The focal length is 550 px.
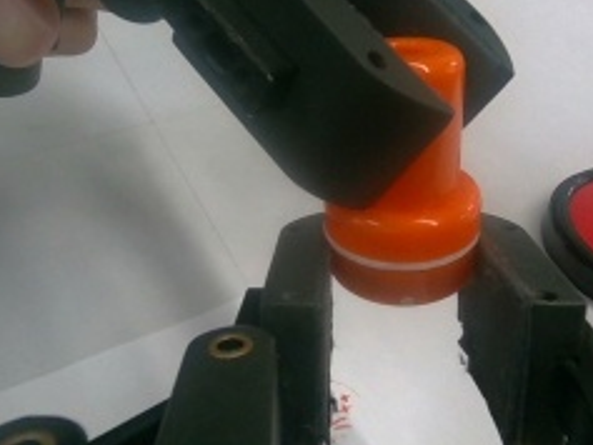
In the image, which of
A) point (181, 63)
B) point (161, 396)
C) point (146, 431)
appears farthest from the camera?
point (181, 63)

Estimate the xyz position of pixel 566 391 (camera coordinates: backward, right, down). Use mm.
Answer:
(-71, 37, 23)

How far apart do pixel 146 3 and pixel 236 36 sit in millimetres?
18

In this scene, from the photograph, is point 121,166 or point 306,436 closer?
point 306,436

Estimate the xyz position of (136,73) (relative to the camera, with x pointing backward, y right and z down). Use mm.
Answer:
(-278, -78, -74)

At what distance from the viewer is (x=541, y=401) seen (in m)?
0.072

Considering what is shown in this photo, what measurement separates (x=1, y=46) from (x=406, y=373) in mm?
128

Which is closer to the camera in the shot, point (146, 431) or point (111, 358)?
point (146, 431)

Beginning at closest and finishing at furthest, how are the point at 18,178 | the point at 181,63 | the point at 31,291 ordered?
the point at 31,291, the point at 18,178, the point at 181,63

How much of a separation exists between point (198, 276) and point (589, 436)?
141 mm

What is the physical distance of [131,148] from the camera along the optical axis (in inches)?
9.33

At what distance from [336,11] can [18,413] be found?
5.54 inches

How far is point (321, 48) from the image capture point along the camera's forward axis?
0.070m

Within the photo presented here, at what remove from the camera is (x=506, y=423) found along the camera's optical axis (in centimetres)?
7.6

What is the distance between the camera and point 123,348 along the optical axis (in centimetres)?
16.8

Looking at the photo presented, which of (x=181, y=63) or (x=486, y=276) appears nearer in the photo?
(x=486, y=276)

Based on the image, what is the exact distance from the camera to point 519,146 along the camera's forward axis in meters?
0.237

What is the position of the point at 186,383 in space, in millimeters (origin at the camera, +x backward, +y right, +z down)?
(-63, -12, 18)

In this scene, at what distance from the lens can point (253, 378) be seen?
0.209 feet

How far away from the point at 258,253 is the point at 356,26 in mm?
130

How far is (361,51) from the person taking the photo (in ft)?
0.227

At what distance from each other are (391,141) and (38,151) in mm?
200

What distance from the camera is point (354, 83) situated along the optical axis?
0.069 meters
